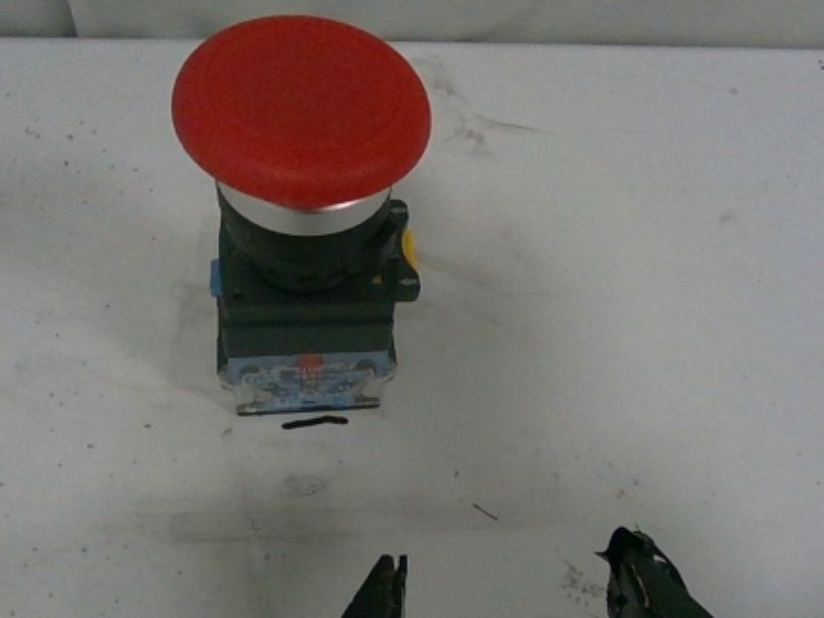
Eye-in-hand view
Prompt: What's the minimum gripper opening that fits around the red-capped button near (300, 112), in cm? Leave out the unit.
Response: 3.7

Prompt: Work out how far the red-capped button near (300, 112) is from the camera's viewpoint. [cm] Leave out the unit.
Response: 11.0

